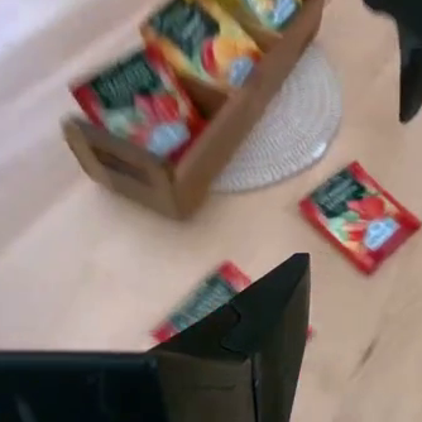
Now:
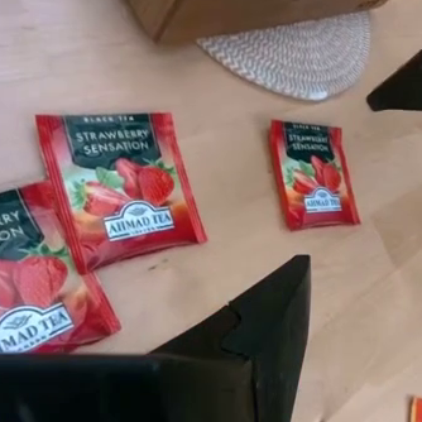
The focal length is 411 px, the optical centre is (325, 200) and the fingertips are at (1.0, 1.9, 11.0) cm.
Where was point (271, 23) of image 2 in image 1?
[247, 129]
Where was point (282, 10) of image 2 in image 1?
[246, 117]
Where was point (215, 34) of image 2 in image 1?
[217, 174]
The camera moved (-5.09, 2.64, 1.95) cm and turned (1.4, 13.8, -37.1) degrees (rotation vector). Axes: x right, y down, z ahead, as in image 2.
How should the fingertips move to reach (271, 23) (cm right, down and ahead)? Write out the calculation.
Same point in image 1: (247, 129)
Lens distortion: small
Without the rotation = (247, 129) rotated by (-1.4, -13.8, 37.1) degrees = (206, 68)
Shift in x = 206 - 271 = -65 px
Pixels from centre = 206 - 325 = -119 px
Depth = (focal length × move right - pixels from centre × move ahead) / shift = (411 × (-5.09) - (-119) × 1.95) / (-65) = (-2091.99 - (-232.05)) / (-65) = -1859.94 / (-65) = 28.6 cm
Right of the camera ≈ -3.9 cm
Down from the camera ≈ -12.4 cm
Offset = (right, down, depth) - fingertips = (-3.9, -12.4, 28.6) - (1.0, 1.9, 11.0) = (-4.9, -14.3, 17.6) cm
Between the fingers? no
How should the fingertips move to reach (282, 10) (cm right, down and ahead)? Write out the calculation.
Same point in image 1: (246, 117)
Lens distortion: small
Without the rotation = (246, 117) rotated by (-1.4, -13.8, 37.1) degrees = (213, 58)
Shift in x = 213 - 282 = -69 px
Pixels from centre = 213 - 325 = -112 px
Depth = (focal length × move right - pixels from centre × move ahead) / shift = (411 × (-5.09) - (-112) × 1.95) / (-69) = (-2091.99 - (-218.4)) / (-69) = -1873.59 / (-69) = 27.2 cm
Right of the camera = (x - centre x) × depth / focal length = (282 - 325) × 27.2 / 411 = -2.8 cm
Down from the camera = (y - centre y) × depth / focal length = (10 - 200) × 27.2 / 411 = -12.6 cm
Offset = (right, down, depth) - fingertips = (-2.8, -12.6, 27.2) - (1.0, 1.9, 11.0) = (-3.8, -14.5, 16.2) cm
Between the fingers? no
